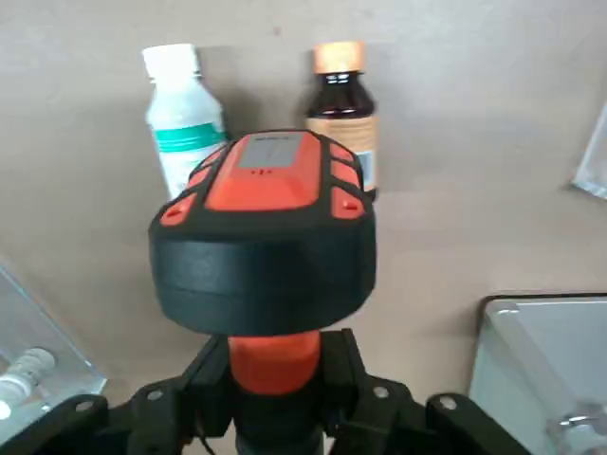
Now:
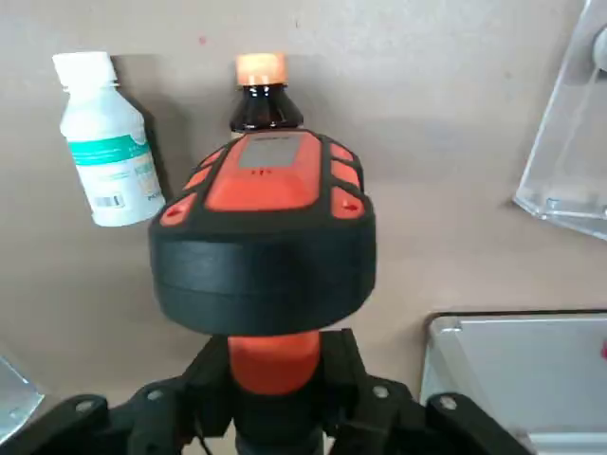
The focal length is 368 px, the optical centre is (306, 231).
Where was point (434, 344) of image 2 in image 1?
[491, 326]
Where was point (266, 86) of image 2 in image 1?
[343, 74]
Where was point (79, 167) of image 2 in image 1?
[162, 154]
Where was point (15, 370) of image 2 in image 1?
[81, 354]
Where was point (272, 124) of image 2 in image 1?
[347, 110]
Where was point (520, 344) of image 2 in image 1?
[579, 325]
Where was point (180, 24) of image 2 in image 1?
[257, 16]
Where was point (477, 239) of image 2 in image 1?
[535, 222]
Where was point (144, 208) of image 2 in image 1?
hidden
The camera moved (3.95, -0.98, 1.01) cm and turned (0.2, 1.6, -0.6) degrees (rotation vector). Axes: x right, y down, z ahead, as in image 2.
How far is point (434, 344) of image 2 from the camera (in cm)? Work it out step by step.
Same point in image 1: (491, 326)
Lens distortion: small
With the camera's turn undone = (491, 326) rotated by (-0.2, -1.6, 0.6) degrees = (477, 328)
Parallax in x = 477 - 434 = 43 px
Pixels from centre = 477 - 306 = 171 px
Depth = (focal length * move right - pixels from centre * move ahead) / parallax = (368 * 3.95 - 171 * 1.01) / 43 = (1453.6 - 172.71) / 43 = 1280.89 / 43 = 29.8 cm
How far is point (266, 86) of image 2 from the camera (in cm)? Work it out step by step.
Same point in image 1: (343, 74)
Lens distortion: small
With the camera's turn undone = (343, 74) rotated by (-0.2, -1.6, 0.6) degrees = (334, 76)
Parallax in x = 334 - 266 = 68 px
Pixels from centre = 334 - 306 = 28 px
Depth = (focal length * move right - pixels from centre * move ahead) / parallax = (368 * 3.95 - 28 * 1.01) / 68 = (1453.6 - 28.28) / 68 = 1425.32 / 68 = 21.0 cm
